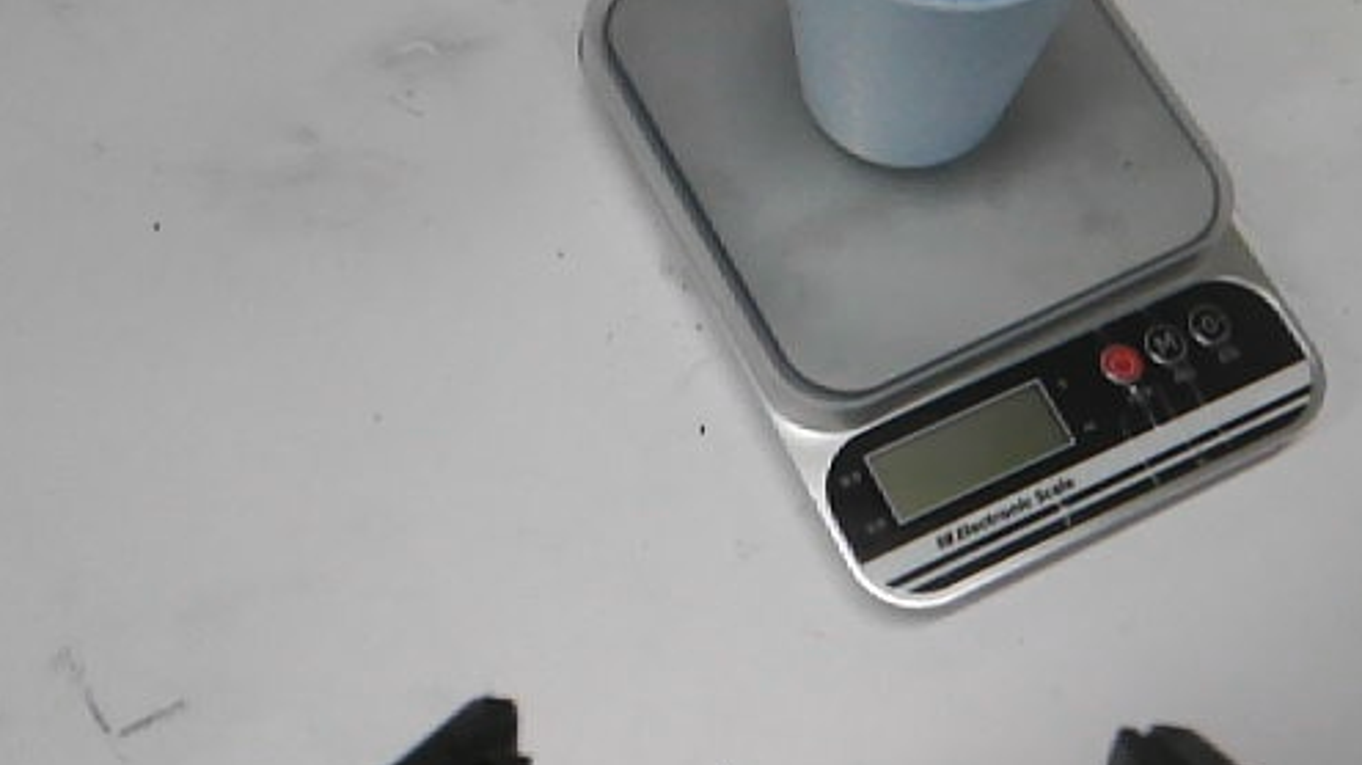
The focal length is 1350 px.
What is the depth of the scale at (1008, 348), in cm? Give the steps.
Real span: about 14.3 cm
Opposite edges: (728, 327), (1170, 93)
Span in the image = sqrt((1170 - 728)^2 + (327 - 93)^2) = 500 px
Depth = focal length * real span / span in the image = 1350 * 14.3 / 500 = 38.6 cm
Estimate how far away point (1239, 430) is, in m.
0.368
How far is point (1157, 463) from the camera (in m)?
0.362
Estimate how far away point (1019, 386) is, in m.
0.364
